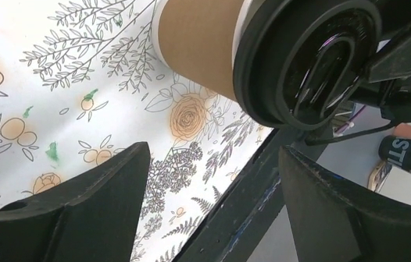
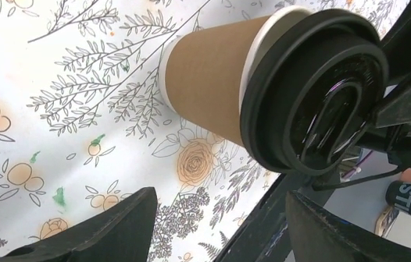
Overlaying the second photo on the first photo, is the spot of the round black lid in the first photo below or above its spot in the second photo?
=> above
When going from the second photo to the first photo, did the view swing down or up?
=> down
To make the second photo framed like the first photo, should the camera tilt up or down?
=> down
